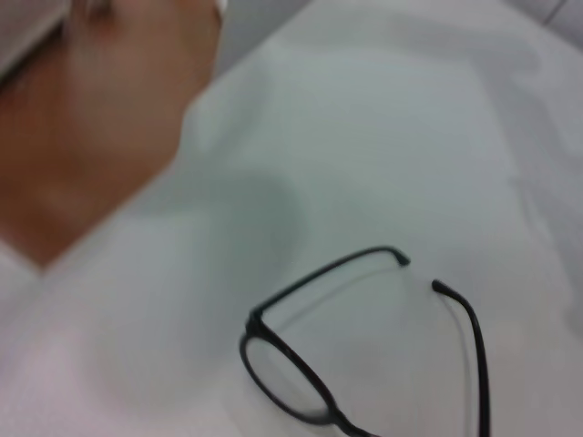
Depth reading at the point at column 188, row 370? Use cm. around 30.0 cm
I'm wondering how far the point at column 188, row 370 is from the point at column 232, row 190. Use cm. around 12.0 cm
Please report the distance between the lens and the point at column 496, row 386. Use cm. around 37.1 cm
